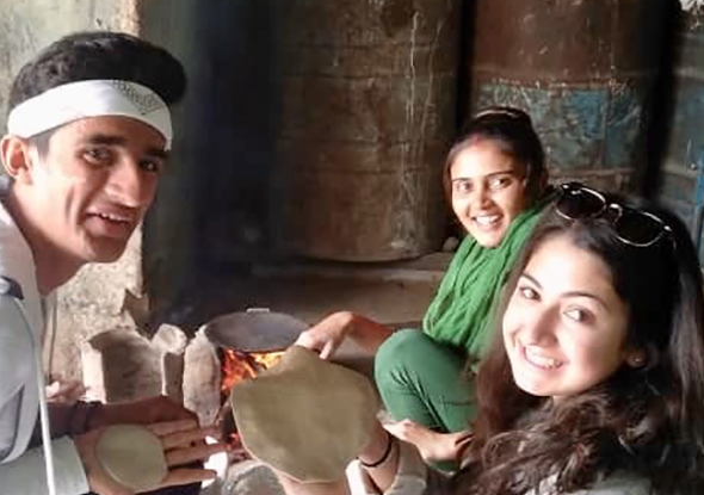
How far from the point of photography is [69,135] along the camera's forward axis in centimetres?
161

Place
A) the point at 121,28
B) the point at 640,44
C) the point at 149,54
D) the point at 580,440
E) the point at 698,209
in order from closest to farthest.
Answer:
1. the point at 580,440
2. the point at 149,54
3. the point at 121,28
4. the point at 698,209
5. the point at 640,44

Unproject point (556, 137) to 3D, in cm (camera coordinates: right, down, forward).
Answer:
(76, -41, 470)

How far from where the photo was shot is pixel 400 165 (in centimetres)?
462

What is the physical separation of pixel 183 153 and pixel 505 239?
2143 mm

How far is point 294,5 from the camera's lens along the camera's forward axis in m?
4.47

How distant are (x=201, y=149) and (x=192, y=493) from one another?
267 cm

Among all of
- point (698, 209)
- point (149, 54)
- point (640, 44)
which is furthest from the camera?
point (640, 44)

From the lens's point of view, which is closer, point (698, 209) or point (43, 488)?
point (43, 488)

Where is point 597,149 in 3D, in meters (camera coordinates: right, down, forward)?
(0.92, -0.36, 4.75)

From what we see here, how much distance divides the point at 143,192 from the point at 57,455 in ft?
1.24

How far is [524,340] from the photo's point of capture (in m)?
1.49

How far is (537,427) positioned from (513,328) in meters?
0.13

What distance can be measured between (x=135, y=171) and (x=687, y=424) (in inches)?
30.4

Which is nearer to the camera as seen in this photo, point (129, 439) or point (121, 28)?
point (129, 439)

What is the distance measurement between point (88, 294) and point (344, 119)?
1408 millimetres

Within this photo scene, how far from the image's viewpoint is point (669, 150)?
16.3ft

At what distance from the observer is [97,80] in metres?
1.62

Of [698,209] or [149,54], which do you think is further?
[698,209]

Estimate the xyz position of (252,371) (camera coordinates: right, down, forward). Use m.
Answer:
(-0.24, 0.30, 2.89)

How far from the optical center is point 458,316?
248cm

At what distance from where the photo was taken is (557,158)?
4.73 meters

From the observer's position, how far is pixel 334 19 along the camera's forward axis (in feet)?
14.6
